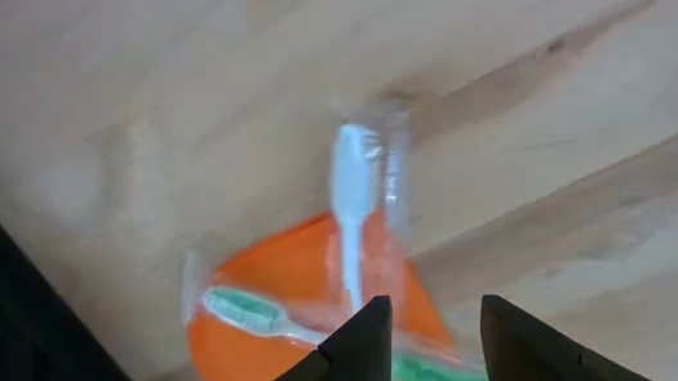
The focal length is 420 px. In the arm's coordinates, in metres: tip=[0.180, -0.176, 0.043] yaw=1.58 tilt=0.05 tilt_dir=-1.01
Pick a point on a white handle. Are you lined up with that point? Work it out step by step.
White handle: pixel (354, 213)
Spot straight below the gripper: (428, 238)
Gap right in the image ≈ -0.027 m
Gap up in the image ≈ 0.010 m
Image right, in the arm's axes = (cos(yaw), sin(yaw)) = (cos(1.58), sin(1.58)) = (-0.009, 1.000)
Image up, in the arm's axes = (-sin(yaw), cos(yaw)) = (-1.000, -0.009)
Move = gap right × image right + gap up × image up = -0.027 × (-0.009, 1.000) + 0.010 × (-1.000, -0.009) = (-0.010, -0.027) m
Target = tip + move = (0.180, -0.176) + (-0.010, -0.027) = (0.170, -0.203) m
Distance to move = √((-0.010)² + (-0.027)²) = 0.029 m
Lined up (within 0.02 m)? 0.029 ≥ 0.02, so no
